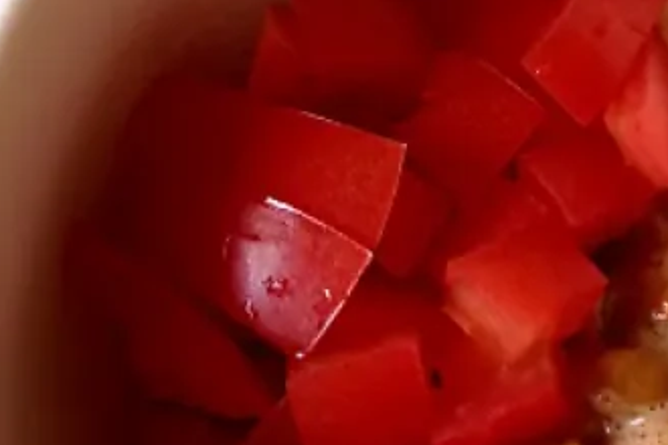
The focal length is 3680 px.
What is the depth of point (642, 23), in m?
0.315
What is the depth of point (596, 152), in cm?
30.9
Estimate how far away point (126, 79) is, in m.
0.300
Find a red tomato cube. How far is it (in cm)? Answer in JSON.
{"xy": [164, 334], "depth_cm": 29.4}
